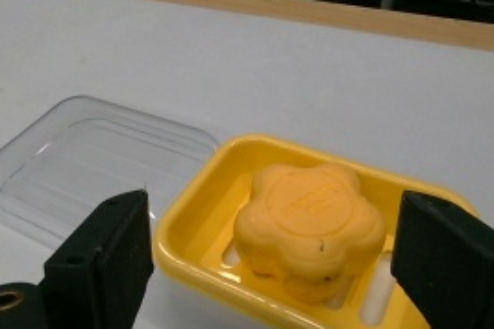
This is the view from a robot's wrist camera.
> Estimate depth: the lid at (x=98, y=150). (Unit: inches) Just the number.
10.7
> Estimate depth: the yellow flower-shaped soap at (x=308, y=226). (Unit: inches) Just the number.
6.4
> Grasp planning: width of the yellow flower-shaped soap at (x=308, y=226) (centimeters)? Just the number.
5.8
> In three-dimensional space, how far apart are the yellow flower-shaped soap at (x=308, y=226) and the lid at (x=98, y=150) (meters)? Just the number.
0.170
